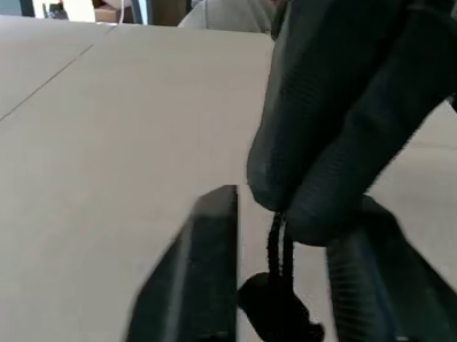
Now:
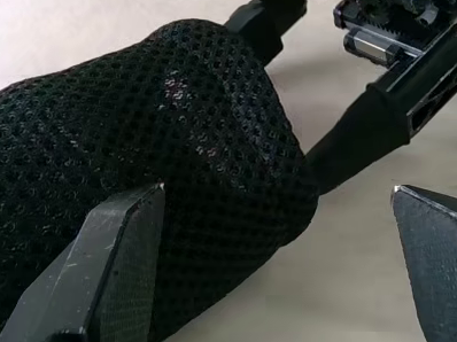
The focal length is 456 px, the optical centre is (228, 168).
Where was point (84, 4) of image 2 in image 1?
[65, 222]
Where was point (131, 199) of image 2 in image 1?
on the gripper
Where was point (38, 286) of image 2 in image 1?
on the gripper
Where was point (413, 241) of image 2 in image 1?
on the gripper
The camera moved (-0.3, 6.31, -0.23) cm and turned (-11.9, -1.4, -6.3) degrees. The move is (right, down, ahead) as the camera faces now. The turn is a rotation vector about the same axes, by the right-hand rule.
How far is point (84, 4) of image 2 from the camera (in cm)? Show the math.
Same point in image 1: (65, 222)
Lens distortion: small
With the camera's turn undone = (65, 222) rotated by (11.9, 1.4, 6.3) degrees = (78, 110)
Parallax in y = 110 − 4 = 106 px
Pixels from centre = 110 − 168 = -58 px
Depth = (focal length × move down − pixels from centre × move ahead) ÷ parallax = (456 × 6.31 − (-58) × (-0.23)) ÷ 106 = (2877.36 − 13.34) ÷ 106 = 2864.02 ÷ 106 = 27.0 cm
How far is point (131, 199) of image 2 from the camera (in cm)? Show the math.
Same point in image 1: it moves with the camera, so can't triangulate
Depth ≈ 9.4 cm
